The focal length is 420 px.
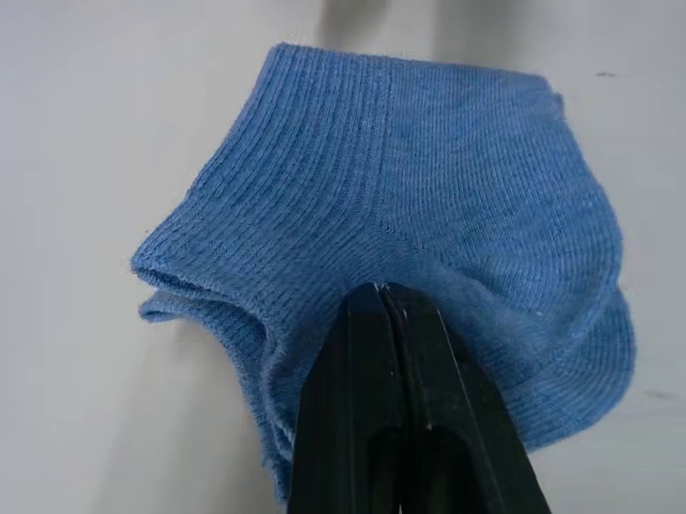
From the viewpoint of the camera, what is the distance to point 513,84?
0.122 metres

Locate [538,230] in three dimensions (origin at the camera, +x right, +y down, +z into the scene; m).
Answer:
(0.046, -0.005, 0.099)

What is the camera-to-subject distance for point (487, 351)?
0.083 metres

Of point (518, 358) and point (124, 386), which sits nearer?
point (518, 358)

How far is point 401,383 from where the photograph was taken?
64 mm

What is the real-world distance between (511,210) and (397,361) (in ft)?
0.186

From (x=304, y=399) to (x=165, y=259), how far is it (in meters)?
0.043

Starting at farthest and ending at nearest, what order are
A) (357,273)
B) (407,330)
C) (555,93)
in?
(555,93), (357,273), (407,330)

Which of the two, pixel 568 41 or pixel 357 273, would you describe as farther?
pixel 568 41

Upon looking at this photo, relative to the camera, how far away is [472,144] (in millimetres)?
116

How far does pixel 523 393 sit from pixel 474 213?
0.045 m

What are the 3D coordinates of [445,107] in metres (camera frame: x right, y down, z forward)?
(0.030, -0.042, 0.122)

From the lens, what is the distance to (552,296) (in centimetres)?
9.0

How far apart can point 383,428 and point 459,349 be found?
2.1cm

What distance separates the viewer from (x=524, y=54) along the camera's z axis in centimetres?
15.1

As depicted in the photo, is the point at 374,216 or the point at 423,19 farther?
the point at 423,19

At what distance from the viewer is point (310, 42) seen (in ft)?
0.570

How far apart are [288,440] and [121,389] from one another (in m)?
0.053

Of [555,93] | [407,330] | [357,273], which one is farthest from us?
[555,93]

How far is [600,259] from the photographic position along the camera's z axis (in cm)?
9.1

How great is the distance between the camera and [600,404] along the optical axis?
0.080 meters

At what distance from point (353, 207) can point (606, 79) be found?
0.100 meters

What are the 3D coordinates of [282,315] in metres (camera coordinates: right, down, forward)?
(-0.012, 0.012, 0.087)
